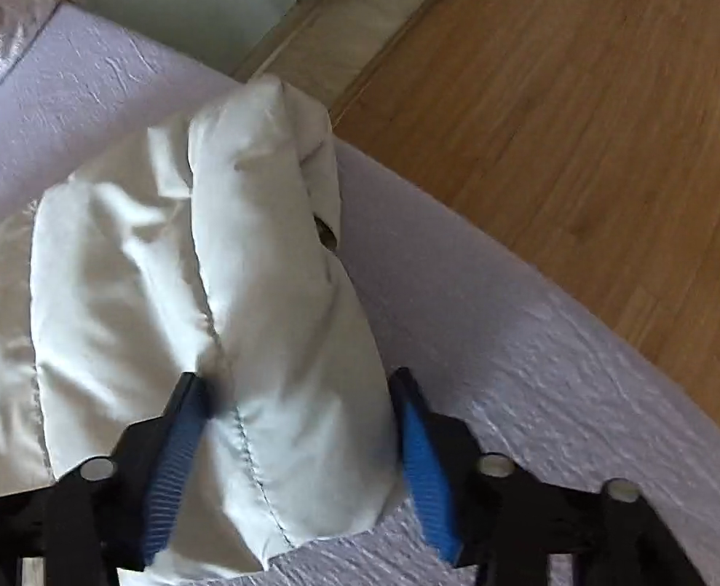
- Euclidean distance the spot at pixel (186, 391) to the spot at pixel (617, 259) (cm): 83
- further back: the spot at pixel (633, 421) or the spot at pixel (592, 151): spot at pixel (592, 151)
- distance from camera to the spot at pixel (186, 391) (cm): 10
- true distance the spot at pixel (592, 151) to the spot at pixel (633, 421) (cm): 82
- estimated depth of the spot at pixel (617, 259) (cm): 74
